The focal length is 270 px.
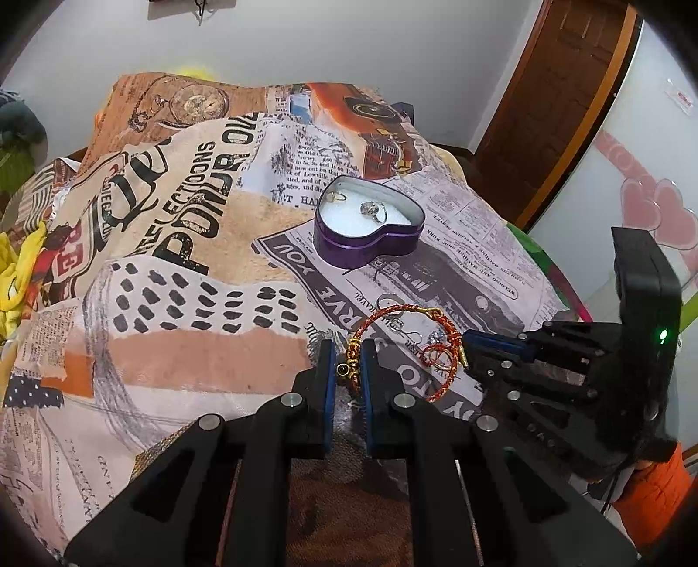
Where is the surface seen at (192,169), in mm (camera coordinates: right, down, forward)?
(-177, -126, 245)

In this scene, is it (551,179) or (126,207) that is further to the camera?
(551,179)

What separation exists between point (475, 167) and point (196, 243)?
2273 millimetres

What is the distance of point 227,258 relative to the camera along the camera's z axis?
17.9cm

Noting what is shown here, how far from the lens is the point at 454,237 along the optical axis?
272mm

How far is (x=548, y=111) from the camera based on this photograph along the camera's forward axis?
3.732 feet

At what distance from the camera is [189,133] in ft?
0.836

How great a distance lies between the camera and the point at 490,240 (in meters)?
0.287

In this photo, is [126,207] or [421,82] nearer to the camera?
[126,207]

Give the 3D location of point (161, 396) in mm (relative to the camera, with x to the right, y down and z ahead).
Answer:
(-87, 53, 93)

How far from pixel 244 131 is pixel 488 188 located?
1975 mm

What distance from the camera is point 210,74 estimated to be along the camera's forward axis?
0.840 m

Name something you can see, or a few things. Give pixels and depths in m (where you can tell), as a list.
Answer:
- brown door [562, 87]
- orange sleeve [650, 493]
- printed blanket [196, 349]: 0.118 m
- purple heart-shaped tin [349, 248]: 0.205 m
- red-and-gold bracelet [392, 312]

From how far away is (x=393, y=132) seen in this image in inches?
20.19

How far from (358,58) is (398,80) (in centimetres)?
30.0

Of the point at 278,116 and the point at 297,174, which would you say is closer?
the point at 297,174

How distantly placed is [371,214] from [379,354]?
127mm

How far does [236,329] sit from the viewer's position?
0.450 feet
